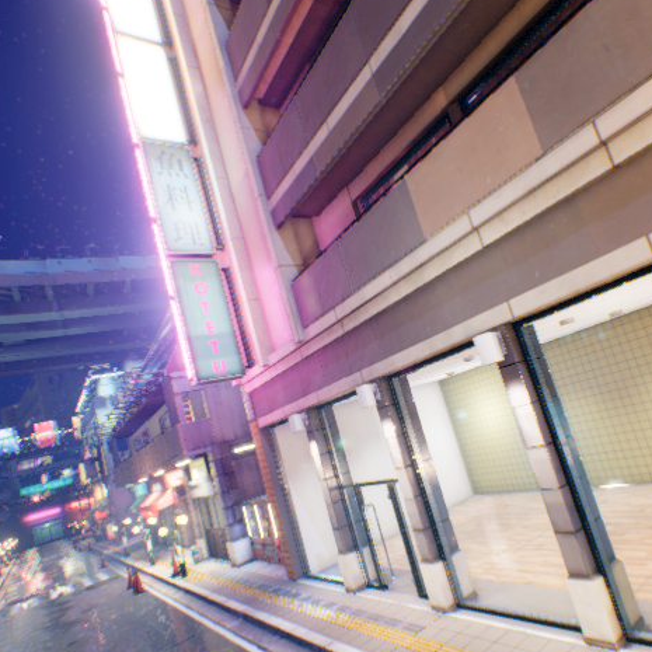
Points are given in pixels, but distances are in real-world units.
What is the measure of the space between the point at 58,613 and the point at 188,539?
6.23 meters

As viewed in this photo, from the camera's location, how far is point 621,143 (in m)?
4.55

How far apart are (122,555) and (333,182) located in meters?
28.1

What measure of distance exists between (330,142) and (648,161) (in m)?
5.39

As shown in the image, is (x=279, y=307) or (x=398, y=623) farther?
(x=279, y=307)

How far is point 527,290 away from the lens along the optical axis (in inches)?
222

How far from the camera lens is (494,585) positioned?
25.3 feet

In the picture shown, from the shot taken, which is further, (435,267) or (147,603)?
(147,603)

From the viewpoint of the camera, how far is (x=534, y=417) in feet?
18.7

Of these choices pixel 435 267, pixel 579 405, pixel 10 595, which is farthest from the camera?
pixel 10 595

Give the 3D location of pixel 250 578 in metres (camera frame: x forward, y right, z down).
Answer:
(13.38, -2.29, 7.77)

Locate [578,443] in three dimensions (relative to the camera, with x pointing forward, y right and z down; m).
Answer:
(12.47, 7.44, 3.48)

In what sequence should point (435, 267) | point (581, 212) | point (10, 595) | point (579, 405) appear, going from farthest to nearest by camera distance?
point (10, 595) → point (579, 405) → point (435, 267) → point (581, 212)

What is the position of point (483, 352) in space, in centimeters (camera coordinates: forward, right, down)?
(580, 209, 37)

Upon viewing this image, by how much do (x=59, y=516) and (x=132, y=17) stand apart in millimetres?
85719

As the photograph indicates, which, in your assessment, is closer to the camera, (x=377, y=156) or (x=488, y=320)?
(x=488, y=320)

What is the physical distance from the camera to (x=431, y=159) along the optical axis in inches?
258

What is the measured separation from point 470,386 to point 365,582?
26.8 ft

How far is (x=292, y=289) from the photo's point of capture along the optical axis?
10.1 m

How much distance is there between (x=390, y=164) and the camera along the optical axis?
9213 mm

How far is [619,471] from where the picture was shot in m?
11.6

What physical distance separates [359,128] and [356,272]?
240 centimetres

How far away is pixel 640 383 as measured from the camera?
36.2 ft
